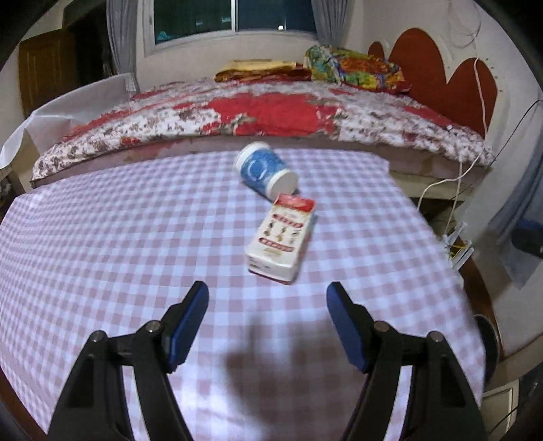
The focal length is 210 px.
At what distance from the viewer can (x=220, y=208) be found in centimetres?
30.5

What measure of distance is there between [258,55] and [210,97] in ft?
4.78

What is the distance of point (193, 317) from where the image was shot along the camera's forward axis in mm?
87

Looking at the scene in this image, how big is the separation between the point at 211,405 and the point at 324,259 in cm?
20.0

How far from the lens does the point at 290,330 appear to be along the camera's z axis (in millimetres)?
182

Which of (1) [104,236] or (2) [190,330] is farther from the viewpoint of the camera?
(1) [104,236]

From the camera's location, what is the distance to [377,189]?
0.33 meters

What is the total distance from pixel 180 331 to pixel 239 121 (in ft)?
1.51

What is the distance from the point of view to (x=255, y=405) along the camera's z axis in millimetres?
132

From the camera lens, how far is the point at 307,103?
0.45m

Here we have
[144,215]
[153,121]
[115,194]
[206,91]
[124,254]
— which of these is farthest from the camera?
[206,91]

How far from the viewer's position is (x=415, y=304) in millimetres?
183

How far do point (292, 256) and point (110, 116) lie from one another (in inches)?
39.68

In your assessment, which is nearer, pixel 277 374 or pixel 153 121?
pixel 277 374

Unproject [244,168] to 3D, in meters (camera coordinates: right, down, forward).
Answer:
(-0.031, -0.094, 0.302)

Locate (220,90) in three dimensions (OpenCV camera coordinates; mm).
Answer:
(-172, -535, 645)

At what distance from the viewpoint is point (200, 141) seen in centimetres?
44.1
